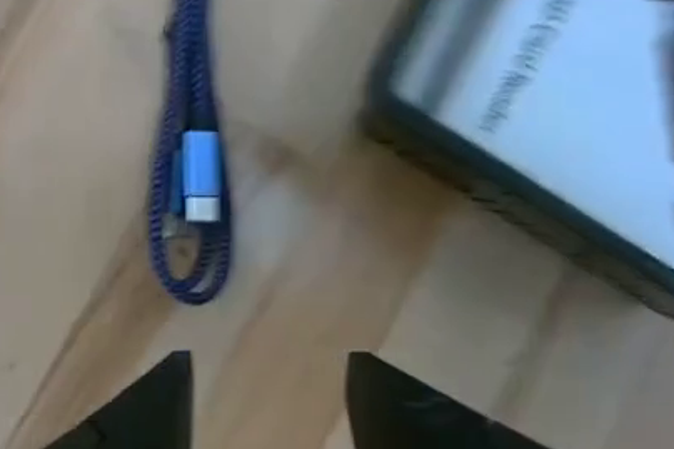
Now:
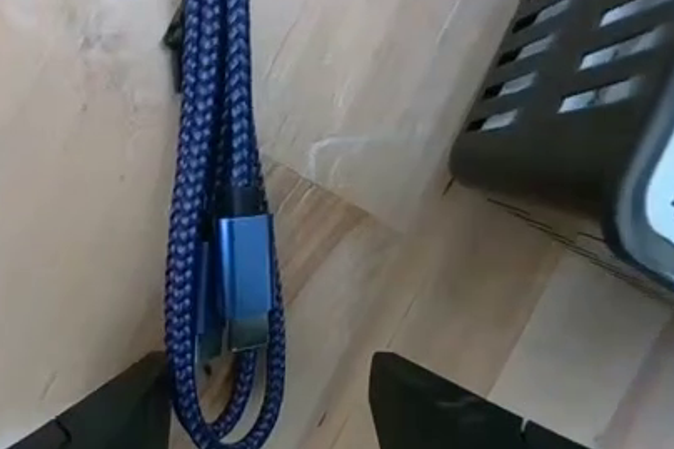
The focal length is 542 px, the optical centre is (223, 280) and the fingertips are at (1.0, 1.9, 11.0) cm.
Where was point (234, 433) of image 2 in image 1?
[198, 286]
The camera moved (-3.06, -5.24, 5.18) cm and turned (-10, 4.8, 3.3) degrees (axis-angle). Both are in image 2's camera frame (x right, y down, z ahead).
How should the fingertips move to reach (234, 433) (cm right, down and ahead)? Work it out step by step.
Match in image 1: (198, 286)
Lens distortion: small
Corrected for the turn = (198, 286) rotated by (10, -4.8, -3.3) degrees = (149, 193)
Disparity in y = 193 - 433 = -240 px
Pixels from centre = 193 - 280 = -87 px
Depth = (focal length × move down - pixels from centre × move ahead) / disparity = (542 × (-5.24) - (-87) × 5.18) / (-240) = (-2840.08 - (-450.66)) / (-240) = -2389.42 / (-240) = 10.0 cm
Right of the camera = (x - centre x) × depth / focal length = (234 - 223) × 10.0 / 542 = 0.2 cm
Down from the camera = (y - centre y) × depth / focal length = (433 - 280) × 10.0 / 542 = 2.8 cm
Offset = (right, down, depth) - fingertips = (0.2, 2.8, 10.0) - (1.0, 1.9, 11.0) = (-0.8, 0.9, -1.0) cm
If I closed now, would that point be between the fingertips? yes
